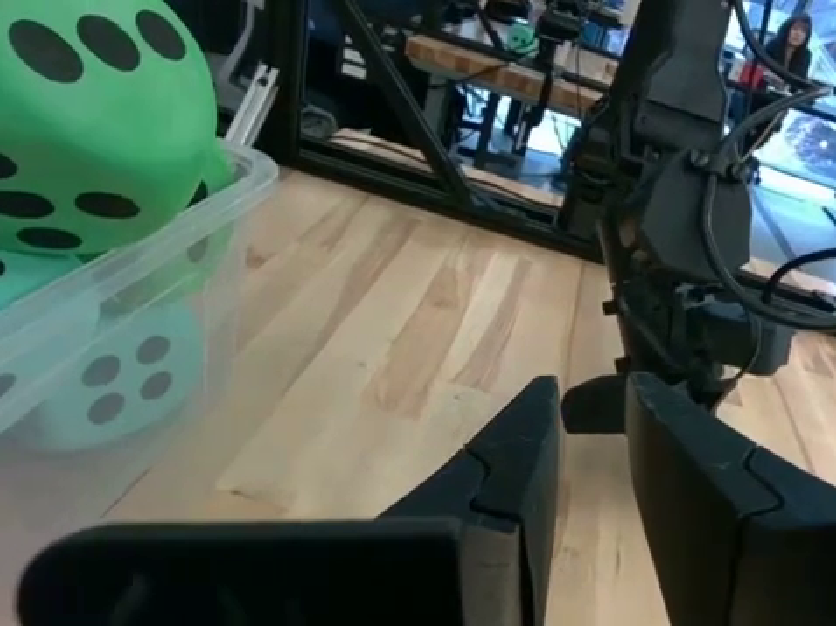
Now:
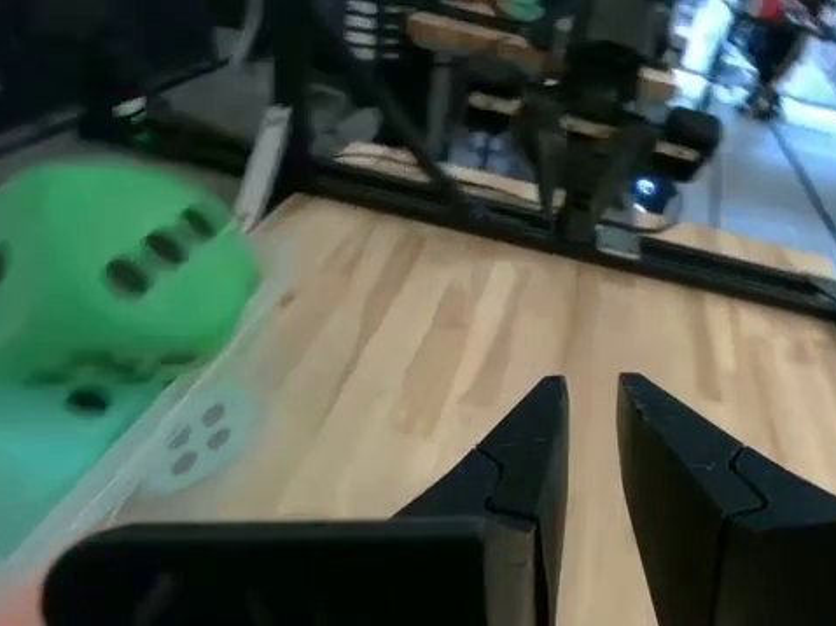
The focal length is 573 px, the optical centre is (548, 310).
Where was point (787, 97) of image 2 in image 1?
[764, 164]
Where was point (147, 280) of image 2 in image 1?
[80, 64]
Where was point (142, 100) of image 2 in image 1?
hidden
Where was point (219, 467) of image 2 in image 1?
[154, 424]
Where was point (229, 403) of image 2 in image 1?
[177, 338]
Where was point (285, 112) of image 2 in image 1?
[273, 74]
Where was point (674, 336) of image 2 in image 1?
hidden
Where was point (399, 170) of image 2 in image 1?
[394, 156]
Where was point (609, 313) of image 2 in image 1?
hidden
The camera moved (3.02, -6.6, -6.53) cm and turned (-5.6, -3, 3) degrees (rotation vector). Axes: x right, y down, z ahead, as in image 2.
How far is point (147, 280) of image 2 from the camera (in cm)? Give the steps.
Match in image 1: (80, 64)
Lens distortion: small
Corrected for the turn = (80, 64) rotated by (5.6, 3, -3) degrees = (95, 31)
Parallax in y = 31 - 280 = -249 px
Pixels from centre = 31 - 310 = -279 px
Depth = (focal length * move down - pixels from centre * move ahead) / parallax = (573 * (-6.6) - (-279) * (-6.53)) / (-249) = (-3781.8 - 1821.87) / (-249) = -5603.67 / (-249) = 22.5 cm
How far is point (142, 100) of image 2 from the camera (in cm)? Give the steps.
Match in image 1: hidden, so can't triangulate
Estimated depth ≈ 72.6 cm
